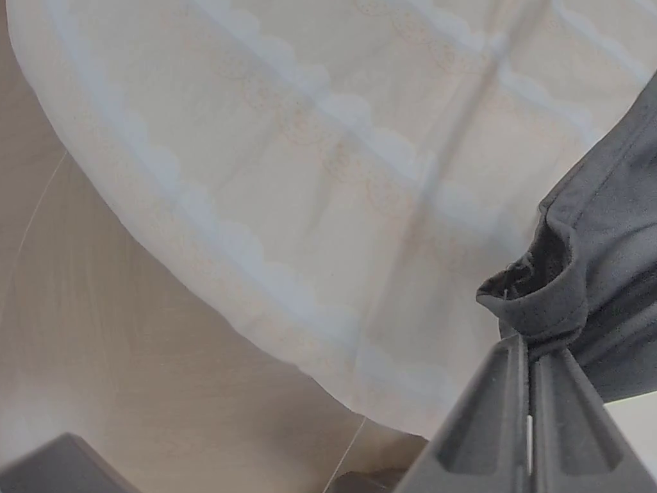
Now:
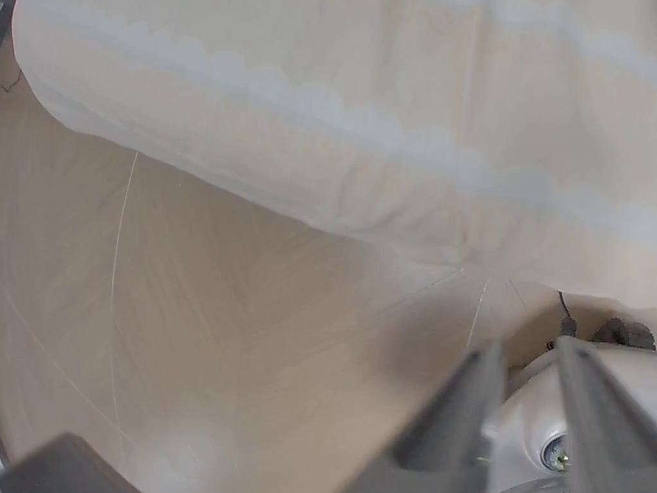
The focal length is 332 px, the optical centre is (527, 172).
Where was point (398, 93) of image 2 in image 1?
[317, 264]
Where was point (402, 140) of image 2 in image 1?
[312, 311]
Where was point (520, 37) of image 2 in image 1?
[452, 234]
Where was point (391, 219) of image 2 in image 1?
[290, 364]
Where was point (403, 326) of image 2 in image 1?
[294, 399]
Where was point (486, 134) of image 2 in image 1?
[394, 328]
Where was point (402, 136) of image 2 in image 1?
[313, 307]
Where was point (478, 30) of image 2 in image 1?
[412, 217]
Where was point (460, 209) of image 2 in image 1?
[356, 384]
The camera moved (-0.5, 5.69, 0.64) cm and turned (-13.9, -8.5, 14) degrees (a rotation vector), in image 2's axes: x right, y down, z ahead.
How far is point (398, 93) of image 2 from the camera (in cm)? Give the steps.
Match in image 1: (317, 264)
Lens distortion: too large to triangulate
Depth by eye ≈ 13.3 cm
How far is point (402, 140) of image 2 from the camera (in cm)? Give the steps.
Match in image 1: (312, 311)
Lens distortion: too large to triangulate
Depth by eye ≈ 13.3 cm
